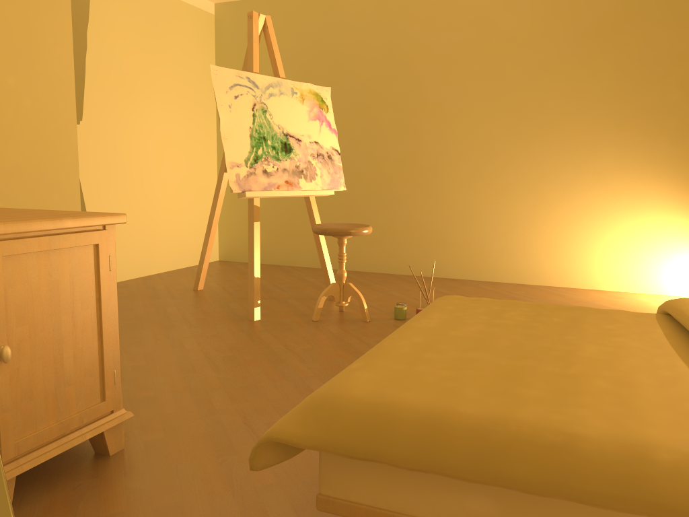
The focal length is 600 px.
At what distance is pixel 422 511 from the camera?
3.63 ft

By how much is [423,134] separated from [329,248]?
130 centimetres

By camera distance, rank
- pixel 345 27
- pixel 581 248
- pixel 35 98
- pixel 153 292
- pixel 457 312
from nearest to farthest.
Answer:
1. pixel 457 312
2. pixel 35 98
3. pixel 153 292
4. pixel 581 248
5. pixel 345 27

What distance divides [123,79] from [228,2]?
1.49 metres

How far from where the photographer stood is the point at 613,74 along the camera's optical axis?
4320mm

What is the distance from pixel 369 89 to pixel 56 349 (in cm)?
397

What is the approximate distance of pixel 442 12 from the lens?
4.74 meters

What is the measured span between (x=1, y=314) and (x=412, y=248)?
12.9ft

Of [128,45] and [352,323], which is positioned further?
[128,45]

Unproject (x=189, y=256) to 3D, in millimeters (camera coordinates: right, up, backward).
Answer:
(-1408, 15, -5418)

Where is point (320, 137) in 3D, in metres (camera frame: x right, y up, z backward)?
(-0.16, 0.81, -3.99)

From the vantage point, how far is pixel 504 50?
4.59 m

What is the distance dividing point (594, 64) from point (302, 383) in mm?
3386

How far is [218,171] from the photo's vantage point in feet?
18.8

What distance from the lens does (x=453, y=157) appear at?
4840 mm

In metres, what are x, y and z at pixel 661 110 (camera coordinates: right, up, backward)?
(2.25, 1.05, -4.23)

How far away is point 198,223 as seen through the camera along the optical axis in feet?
18.1

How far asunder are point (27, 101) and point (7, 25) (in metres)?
0.26

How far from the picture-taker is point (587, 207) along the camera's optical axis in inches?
177

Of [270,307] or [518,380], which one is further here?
[270,307]

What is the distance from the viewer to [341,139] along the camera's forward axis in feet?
17.0

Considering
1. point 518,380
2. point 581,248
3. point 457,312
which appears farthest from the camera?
point 581,248

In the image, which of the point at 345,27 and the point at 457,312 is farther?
the point at 345,27
